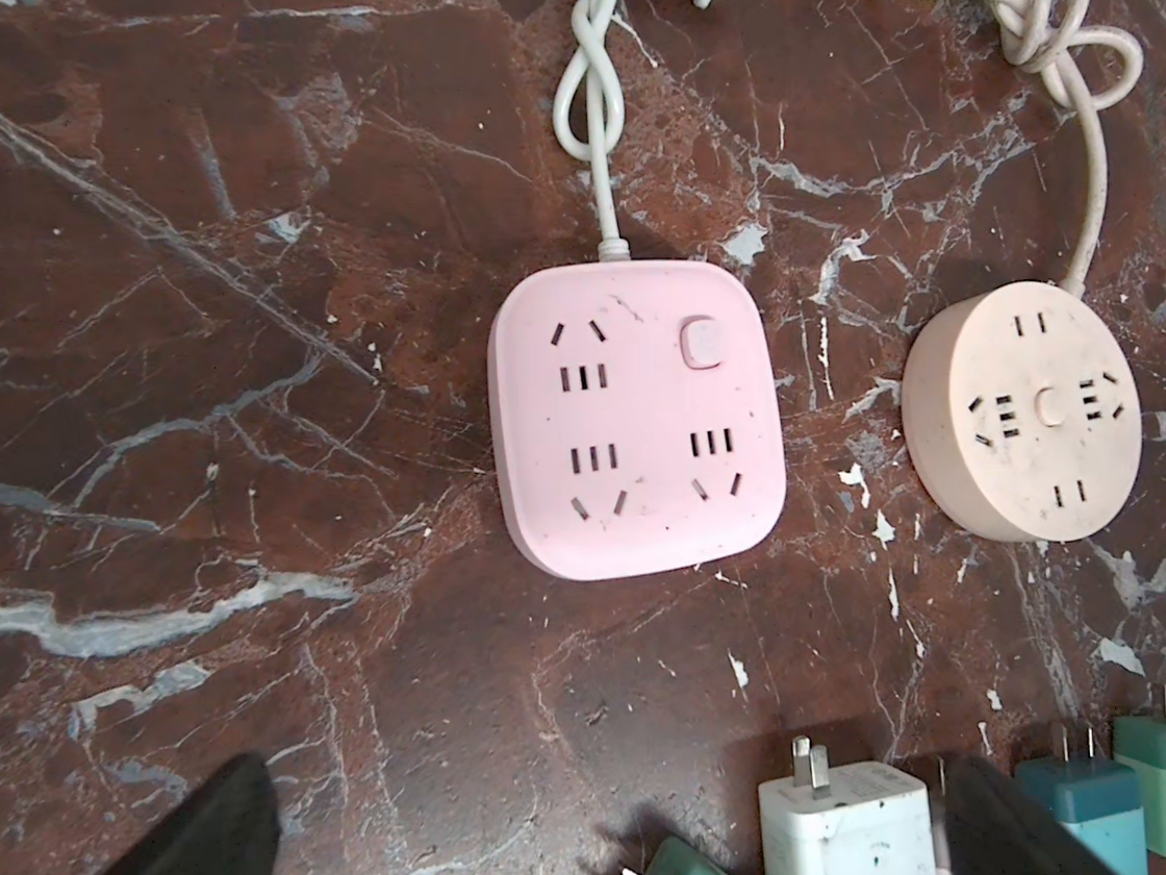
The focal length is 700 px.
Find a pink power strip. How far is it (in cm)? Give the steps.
Position in the image: (631, 366)
Edges: (493, 433), (775, 398)
Size in pixels = sqrt((775 - 493)^2 + (433 - 398)^2) = 284 px
Actual size ≈ 10.0 cm
Distance = focal length * actual size / size in pixels = 700 * 10.0 / 284 = 24.6 cm
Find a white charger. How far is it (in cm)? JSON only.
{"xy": [845, 826], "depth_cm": 23.2}
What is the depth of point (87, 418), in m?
0.214
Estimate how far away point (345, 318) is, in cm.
24.0
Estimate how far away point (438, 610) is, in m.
0.235
